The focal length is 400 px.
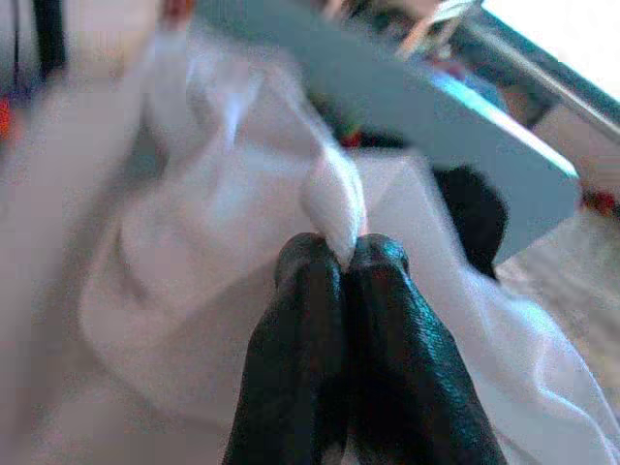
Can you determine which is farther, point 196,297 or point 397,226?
point 397,226

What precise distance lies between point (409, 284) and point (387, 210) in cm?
5.9

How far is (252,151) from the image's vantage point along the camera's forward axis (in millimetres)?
118

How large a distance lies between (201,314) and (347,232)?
0.133 feet

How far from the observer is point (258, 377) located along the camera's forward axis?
59 mm

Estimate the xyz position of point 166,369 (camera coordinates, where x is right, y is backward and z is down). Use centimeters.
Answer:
(-3.4, -9.1, 3.1)

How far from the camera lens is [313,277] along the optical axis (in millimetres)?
68

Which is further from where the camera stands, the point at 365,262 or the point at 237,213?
the point at 237,213

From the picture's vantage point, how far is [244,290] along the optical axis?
3.77 inches

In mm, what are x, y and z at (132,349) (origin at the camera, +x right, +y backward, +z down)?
(-43, -92, 27)

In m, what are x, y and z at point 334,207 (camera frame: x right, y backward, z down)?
(0.005, -0.086, -0.005)

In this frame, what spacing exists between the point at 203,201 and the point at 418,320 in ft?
0.223

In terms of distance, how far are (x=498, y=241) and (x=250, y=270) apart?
0.779ft

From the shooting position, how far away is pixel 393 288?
68 mm

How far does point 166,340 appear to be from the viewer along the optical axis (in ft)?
0.304

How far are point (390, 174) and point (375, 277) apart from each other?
63 millimetres

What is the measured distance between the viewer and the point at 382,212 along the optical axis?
0.127 m

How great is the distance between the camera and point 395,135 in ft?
1.091

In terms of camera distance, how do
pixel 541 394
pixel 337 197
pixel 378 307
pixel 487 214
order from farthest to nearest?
pixel 487 214 > pixel 541 394 > pixel 337 197 > pixel 378 307

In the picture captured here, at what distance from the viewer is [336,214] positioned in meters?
0.086

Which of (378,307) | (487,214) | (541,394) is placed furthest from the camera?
(487,214)
